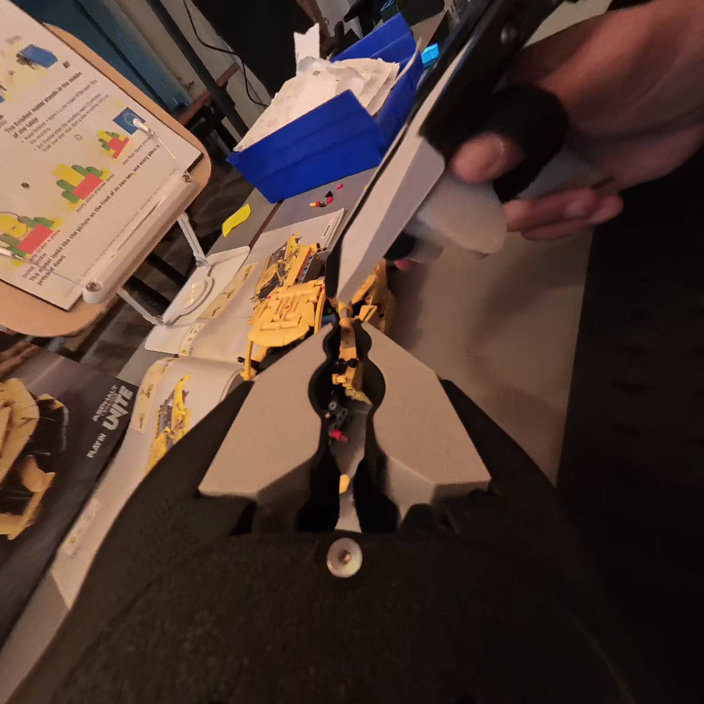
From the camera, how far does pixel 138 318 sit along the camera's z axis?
2.885 meters

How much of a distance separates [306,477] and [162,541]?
0.094 ft

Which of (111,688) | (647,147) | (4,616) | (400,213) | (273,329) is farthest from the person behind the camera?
(4,616)

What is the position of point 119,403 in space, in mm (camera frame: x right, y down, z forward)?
(-318, 71, 404)

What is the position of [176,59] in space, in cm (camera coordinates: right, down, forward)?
(-205.0, -341.4, 344.4)

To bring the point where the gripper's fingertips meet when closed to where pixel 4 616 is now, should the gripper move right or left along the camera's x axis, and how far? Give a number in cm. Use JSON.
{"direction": "left", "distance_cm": 36.0}

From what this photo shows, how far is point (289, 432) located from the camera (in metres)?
0.077

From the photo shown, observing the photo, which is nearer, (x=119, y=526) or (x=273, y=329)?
(x=119, y=526)

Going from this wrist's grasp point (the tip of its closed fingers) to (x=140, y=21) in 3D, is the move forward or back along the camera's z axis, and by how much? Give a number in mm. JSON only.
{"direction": "forward", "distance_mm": 3015}

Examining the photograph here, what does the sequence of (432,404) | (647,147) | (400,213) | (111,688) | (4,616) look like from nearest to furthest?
(111,688), (432,404), (400,213), (647,147), (4,616)

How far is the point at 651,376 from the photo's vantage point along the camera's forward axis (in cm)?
13.8

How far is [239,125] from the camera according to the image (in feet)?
2.173

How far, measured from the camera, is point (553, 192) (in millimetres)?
144

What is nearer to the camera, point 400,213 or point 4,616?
point 400,213

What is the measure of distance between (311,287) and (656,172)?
0.207 m

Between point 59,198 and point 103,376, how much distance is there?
0.711ft

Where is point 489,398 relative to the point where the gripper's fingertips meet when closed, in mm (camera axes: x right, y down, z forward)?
(89, 45, 38)

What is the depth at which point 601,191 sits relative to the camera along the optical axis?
5.66 inches

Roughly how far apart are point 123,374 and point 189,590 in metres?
0.607

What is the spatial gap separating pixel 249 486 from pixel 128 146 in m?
0.514

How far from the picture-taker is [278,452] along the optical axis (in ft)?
0.236

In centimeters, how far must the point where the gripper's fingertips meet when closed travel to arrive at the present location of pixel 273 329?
10.2

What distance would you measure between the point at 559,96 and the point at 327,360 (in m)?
0.136

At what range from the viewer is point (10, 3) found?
0.340m

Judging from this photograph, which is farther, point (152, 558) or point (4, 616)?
point (4, 616)

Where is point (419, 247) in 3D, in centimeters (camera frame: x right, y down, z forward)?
(4.1, -6.3, 17.8)

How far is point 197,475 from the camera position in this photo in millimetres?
67
